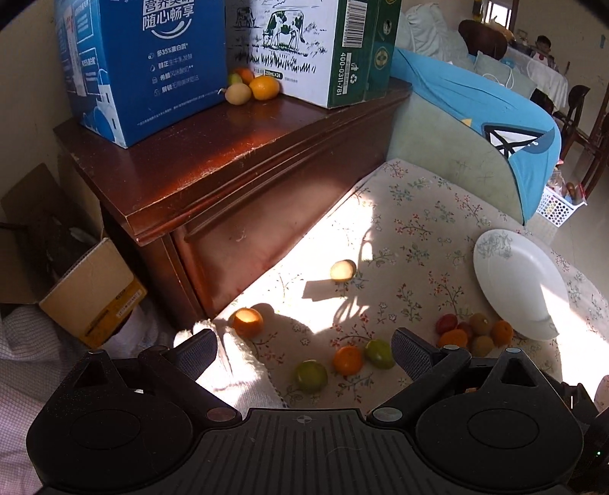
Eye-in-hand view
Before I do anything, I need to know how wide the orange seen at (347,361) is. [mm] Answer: Around 29 millimetres across.
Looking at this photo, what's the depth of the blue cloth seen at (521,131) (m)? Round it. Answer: It's roughly 0.34 metres from the lens.
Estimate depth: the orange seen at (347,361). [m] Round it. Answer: Maybe 0.26 metres.
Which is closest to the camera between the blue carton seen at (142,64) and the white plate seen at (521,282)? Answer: The blue carton is closer to the camera.
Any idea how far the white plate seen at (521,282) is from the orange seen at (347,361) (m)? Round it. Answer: I'd say 0.32 metres.
